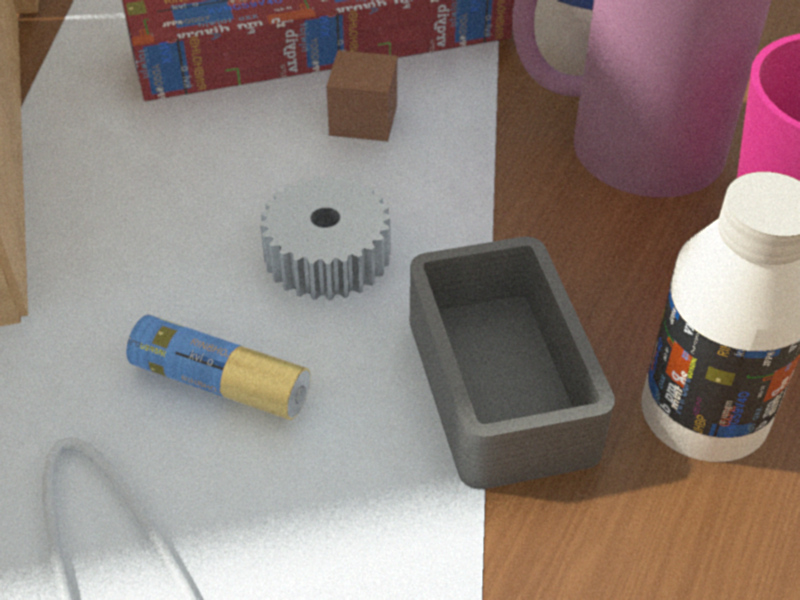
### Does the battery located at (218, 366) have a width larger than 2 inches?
No.

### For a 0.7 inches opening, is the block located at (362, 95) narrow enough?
No.

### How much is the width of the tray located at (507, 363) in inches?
2.5 inches.

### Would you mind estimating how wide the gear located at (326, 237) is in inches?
2.1 inches.

